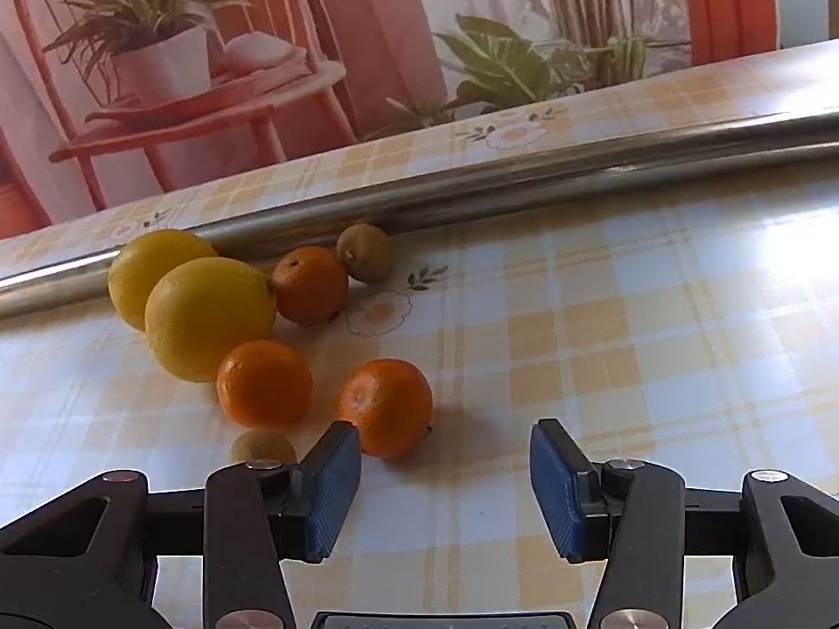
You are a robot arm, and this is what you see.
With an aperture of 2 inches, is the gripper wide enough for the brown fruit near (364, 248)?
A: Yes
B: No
A

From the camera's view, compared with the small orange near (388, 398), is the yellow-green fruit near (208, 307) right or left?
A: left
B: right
A

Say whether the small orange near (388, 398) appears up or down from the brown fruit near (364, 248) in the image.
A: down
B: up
A

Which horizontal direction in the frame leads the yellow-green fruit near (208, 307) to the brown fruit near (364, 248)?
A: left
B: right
B

